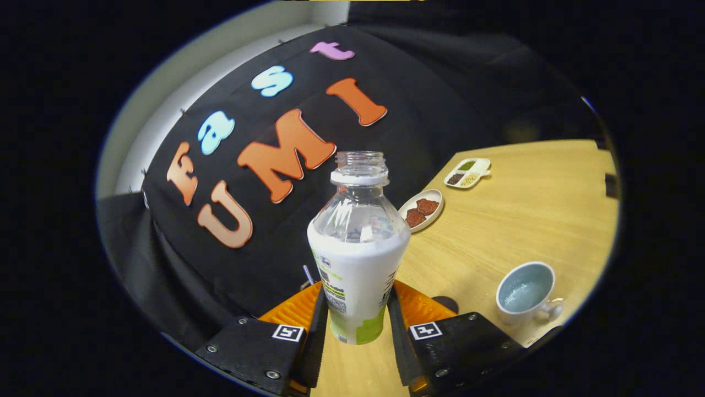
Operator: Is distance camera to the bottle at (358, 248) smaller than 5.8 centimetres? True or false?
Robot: False.
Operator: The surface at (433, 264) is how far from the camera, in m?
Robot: Around 0.36 metres.
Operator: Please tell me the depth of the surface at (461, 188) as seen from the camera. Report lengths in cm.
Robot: Around 52 centimetres.
